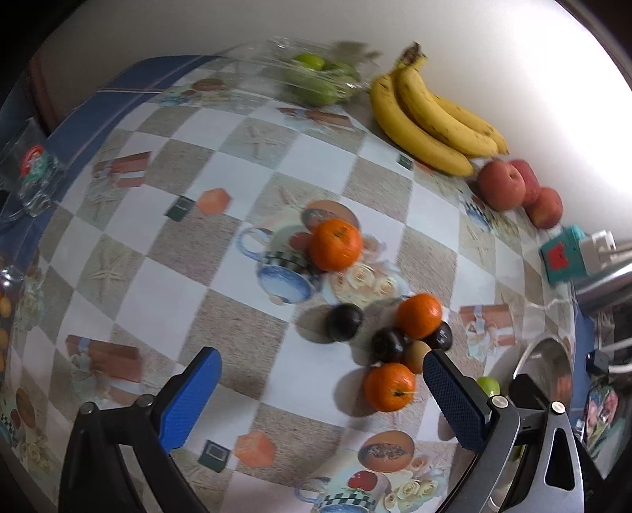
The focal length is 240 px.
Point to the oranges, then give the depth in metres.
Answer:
(389, 387), 0.145 metres

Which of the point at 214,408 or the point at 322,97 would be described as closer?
the point at 214,408

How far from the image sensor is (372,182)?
8.89 inches

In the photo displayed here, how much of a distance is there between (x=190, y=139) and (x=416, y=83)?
10.52 inches

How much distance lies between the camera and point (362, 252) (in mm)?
202

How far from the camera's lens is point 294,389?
0.158 meters

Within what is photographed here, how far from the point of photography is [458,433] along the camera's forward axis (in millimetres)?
68

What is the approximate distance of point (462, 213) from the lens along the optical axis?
0.243 m

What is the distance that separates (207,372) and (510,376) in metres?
0.297

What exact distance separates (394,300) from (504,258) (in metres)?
0.182

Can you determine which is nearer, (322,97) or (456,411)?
(456,411)

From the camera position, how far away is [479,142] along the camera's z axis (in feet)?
0.712

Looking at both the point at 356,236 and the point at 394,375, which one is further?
the point at 356,236

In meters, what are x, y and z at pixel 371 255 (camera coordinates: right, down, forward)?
(0.044, -0.018, 0.203)

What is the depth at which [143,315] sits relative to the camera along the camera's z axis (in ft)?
0.490

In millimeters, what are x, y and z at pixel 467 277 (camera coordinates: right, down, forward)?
(151, 0, 217)

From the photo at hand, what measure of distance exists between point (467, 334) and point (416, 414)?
0.091 m

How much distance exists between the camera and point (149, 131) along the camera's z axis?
0.636 ft
